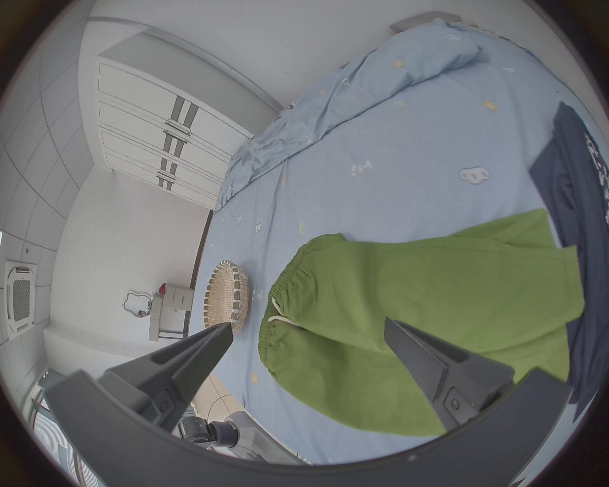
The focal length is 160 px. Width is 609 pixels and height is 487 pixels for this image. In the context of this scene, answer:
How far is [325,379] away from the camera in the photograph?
20.6 centimetres

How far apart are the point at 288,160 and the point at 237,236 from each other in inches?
15.44

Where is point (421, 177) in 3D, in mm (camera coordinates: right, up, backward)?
(208, 118, -239)

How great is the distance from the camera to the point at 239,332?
46.7cm

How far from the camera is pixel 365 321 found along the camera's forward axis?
19.6cm

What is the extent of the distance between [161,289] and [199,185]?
2.058 m

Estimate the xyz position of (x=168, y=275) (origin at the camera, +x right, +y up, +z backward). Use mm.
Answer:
(-2496, -588, -2475)

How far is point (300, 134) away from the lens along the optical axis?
525 millimetres

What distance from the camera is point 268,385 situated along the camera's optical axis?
32.9cm

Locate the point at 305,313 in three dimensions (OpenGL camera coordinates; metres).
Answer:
(0.003, -0.119, -0.270)

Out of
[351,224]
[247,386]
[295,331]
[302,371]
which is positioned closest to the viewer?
[302,371]

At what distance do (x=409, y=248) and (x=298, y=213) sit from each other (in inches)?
11.60

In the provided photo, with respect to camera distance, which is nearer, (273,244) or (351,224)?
(351,224)

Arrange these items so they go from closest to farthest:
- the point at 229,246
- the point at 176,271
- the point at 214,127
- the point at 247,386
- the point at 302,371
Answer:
the point at 302,371 < the point at 247,386 < the point at 229,246 < the point at 214,127 < the point at 176,271

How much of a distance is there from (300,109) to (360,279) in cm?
68.9

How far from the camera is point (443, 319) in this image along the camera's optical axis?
0.496 feet

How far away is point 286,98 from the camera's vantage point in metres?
1.175

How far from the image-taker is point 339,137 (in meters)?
0.424

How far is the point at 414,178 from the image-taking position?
248mm

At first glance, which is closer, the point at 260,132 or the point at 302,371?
the point at 302,371

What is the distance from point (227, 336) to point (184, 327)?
12.433ft

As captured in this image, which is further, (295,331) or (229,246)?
(229,246)

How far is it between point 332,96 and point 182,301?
3464 millimetres
